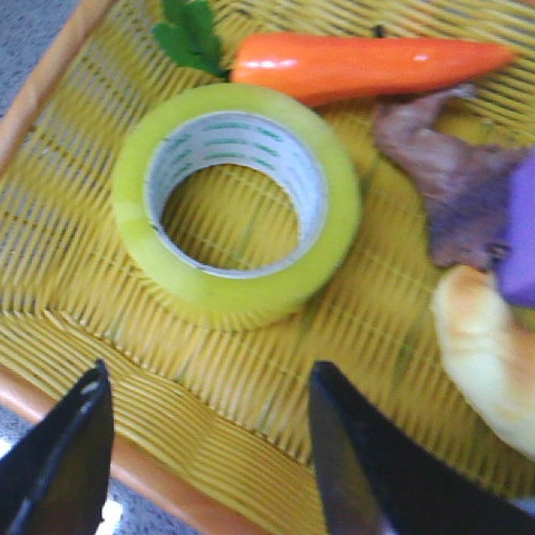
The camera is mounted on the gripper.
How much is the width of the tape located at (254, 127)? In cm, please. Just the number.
11.0
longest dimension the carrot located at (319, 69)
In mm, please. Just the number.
123
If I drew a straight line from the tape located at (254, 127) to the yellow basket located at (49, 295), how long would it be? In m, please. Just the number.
0.129
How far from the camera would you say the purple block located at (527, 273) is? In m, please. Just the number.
0.240
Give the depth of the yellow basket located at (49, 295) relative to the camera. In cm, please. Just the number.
26.7
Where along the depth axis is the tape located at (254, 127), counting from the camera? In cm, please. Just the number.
26.5
